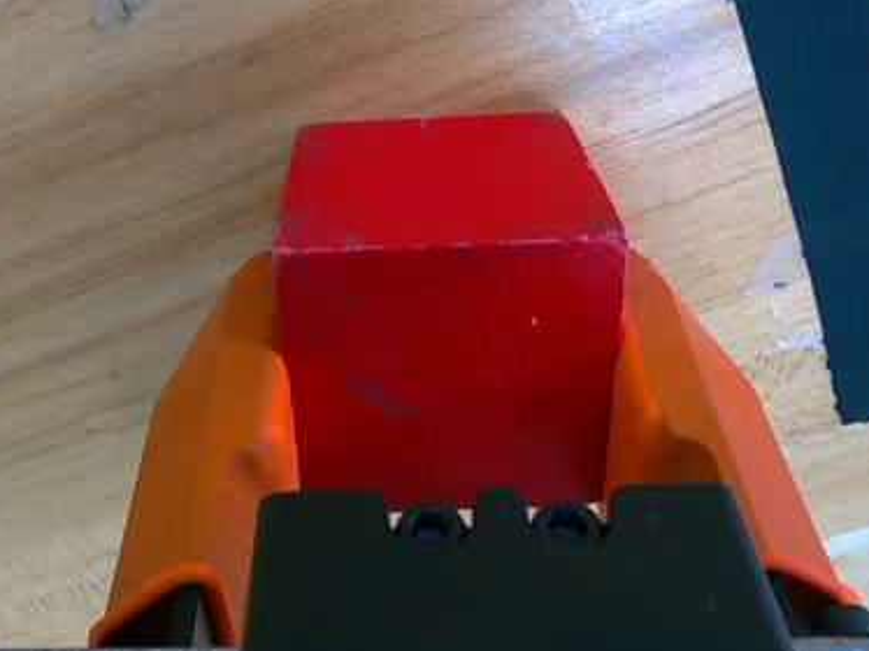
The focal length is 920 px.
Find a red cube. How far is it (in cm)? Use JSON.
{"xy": [454, 245], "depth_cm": 10.3}
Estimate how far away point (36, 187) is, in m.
0.143
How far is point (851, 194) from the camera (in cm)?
14.3
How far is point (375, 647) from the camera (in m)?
0.064
